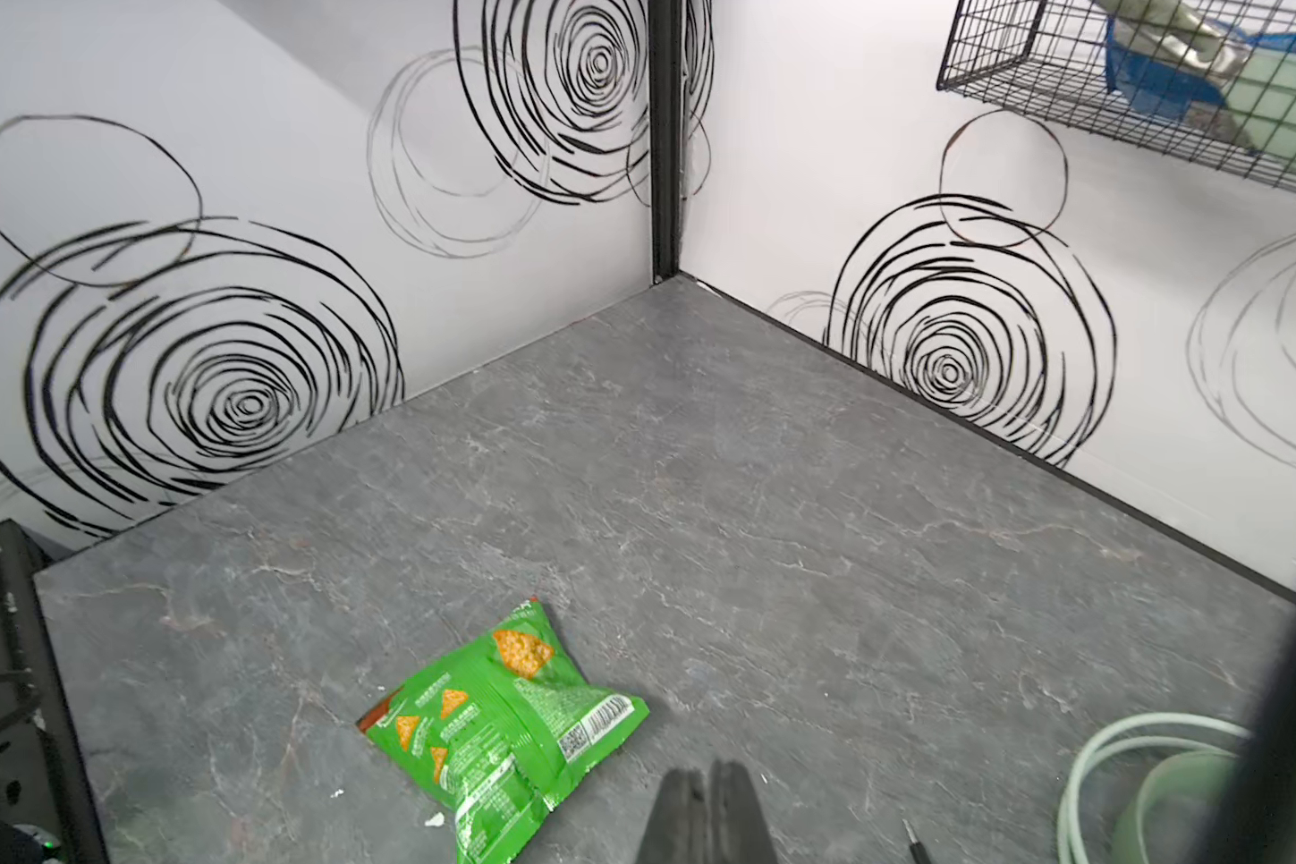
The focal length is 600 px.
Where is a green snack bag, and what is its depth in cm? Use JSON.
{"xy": [496, 725], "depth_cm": 34.3}
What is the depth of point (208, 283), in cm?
51.7
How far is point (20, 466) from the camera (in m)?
0.479
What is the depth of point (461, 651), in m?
0.402
